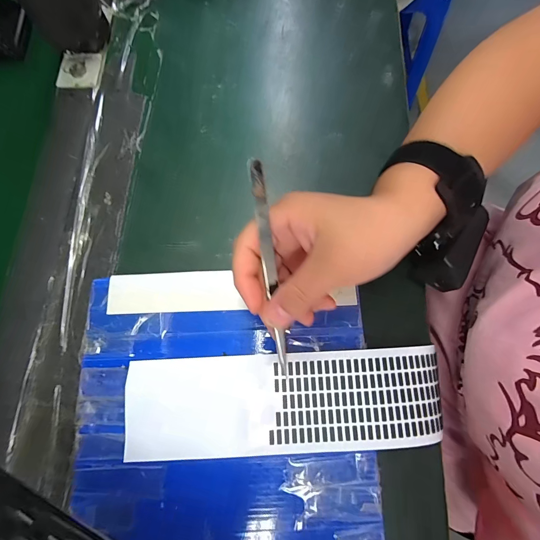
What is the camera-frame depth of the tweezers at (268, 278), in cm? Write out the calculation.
Edges: (254, 159), (283, 376)
Real span parallel to the image plane ≈ 13.8 cm
Span in the image = √((283 − 254)² + (376 − 159)²) = 219 px
Focal length ≈ 300 px
Depth = focal length × real span ÷ span in the image = 300 × 13.8 ÷ 219 = 18.9 cm
